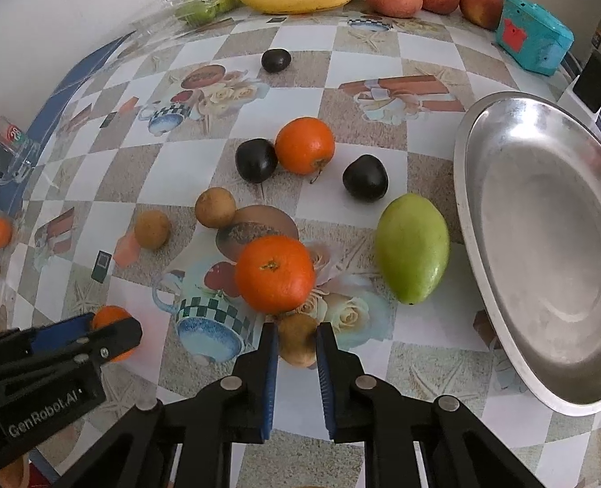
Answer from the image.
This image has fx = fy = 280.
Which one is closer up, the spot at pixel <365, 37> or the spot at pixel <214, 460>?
The spot at pixel <214, 460> is closer to the camera.
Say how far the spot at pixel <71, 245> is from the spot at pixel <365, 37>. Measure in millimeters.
It's about 360 mm.
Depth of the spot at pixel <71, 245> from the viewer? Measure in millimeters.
I'd say 192 mm.
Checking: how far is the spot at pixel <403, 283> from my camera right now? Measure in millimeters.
I'd say 117 mm.
